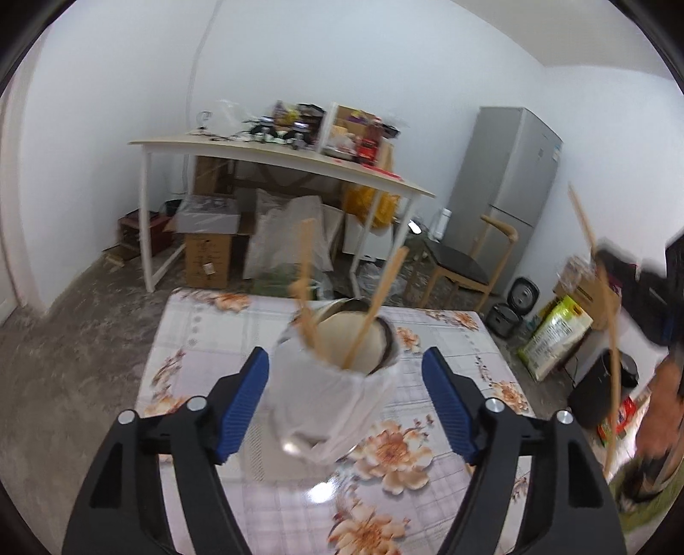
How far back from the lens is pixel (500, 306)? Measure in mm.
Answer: ~1641 mm
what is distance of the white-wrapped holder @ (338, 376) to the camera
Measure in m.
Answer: ~0.189 m
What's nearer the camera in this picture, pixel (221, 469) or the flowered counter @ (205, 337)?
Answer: pixel (221, 469)
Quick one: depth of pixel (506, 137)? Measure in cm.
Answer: ~148.0 cm
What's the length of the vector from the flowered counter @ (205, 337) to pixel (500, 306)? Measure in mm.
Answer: ~1851 mm
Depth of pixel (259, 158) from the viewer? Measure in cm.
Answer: ~79.9 cm
